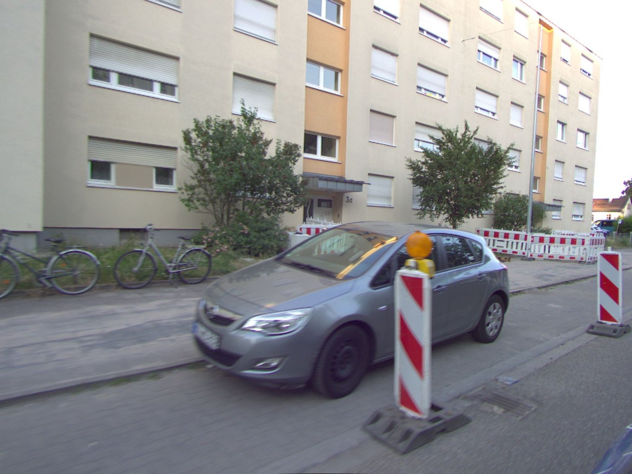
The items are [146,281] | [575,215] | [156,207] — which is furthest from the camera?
[575,215]

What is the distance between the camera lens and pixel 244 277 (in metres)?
3.97

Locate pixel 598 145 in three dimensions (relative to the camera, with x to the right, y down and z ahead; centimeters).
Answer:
(2328, -727, 3175)

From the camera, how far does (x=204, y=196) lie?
13.1 metres

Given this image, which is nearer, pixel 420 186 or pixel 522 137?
pixel 420 186

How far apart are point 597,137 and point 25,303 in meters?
38.6

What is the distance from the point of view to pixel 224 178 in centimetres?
1141

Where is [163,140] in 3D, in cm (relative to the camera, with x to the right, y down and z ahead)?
(-476, -288, 1232)

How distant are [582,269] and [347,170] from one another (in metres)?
9.22

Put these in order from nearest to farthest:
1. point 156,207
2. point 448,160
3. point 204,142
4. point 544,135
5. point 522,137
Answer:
point 204,142, point 156,207, point 448,160, point 522,137, point 544,135

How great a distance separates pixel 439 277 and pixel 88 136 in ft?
36.0

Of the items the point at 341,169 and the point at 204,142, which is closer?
the point at 204,142

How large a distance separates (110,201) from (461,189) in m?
12.2

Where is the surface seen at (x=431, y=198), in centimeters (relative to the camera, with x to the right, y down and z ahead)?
(463, -148, 1555)

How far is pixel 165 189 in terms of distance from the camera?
12.4m

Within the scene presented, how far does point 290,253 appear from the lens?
15.7 feet

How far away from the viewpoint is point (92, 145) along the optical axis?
11.3 meters

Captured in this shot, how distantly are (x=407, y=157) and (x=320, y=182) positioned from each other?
3.95 metres

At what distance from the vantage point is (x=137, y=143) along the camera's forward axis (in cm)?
1205

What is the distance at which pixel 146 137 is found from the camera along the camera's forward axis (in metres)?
12.0

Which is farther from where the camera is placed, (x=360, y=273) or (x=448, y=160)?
(x=448, y=160)

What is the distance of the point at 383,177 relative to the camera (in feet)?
59.3

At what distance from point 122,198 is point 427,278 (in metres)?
10.4
